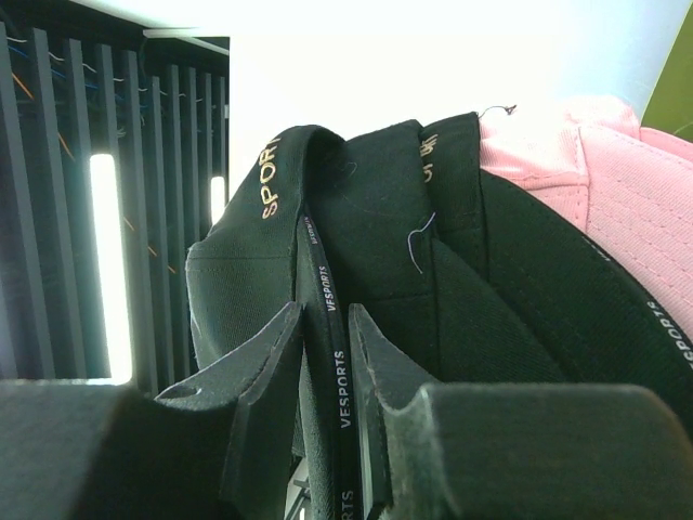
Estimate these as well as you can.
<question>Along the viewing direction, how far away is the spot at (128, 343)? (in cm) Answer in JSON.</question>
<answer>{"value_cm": 220.0}</answer>
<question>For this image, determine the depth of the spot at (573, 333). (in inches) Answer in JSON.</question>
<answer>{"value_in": 4.5}</answer>
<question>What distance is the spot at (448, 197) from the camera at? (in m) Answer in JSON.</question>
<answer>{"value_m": 0.155}</answer>
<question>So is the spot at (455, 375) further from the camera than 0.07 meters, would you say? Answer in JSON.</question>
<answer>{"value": true}</answer>
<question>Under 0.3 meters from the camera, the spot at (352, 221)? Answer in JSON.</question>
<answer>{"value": true}</answer>
